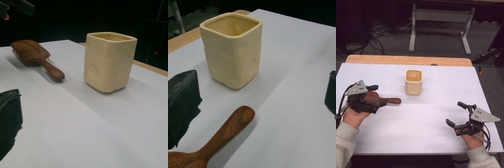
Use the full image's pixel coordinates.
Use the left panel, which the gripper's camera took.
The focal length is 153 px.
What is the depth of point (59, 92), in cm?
31.3
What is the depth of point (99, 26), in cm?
143.5
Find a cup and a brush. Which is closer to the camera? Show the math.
Cup: at (109, 61), depth ≈ 27.7 cm
Brush: at (36, 55), depth ≈ 40.3 cm
Comparison: 27.7 < 40.3
Closer to the camera: cup
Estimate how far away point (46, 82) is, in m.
0.350
